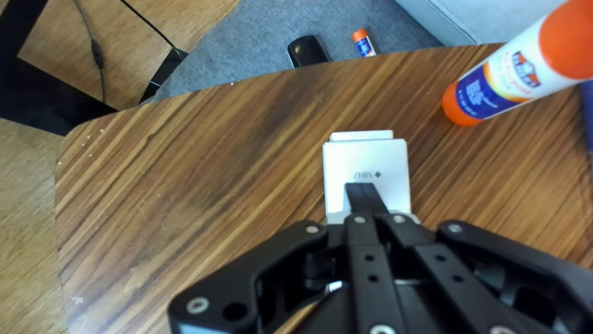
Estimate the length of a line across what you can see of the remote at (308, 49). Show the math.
Physical span: about 6.3 cm
Endpoints: (289, 54), (321, 47)
Span in pixels = sqrt((321 - 289)^2 + (54 - 47)^2) = 33 px
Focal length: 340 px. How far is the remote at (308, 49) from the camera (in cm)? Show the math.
Distance = focal length * physical span / span in pixels = 340 * 6.3 / 33 = 64.9 cm
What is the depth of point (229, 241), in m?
0.188
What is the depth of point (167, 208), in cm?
19.0
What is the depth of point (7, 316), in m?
1.103
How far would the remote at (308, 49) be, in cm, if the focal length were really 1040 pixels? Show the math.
Distance = focal length * physical span / span in pixels = 1040 * 6.3 / 33 = 198.5 cm
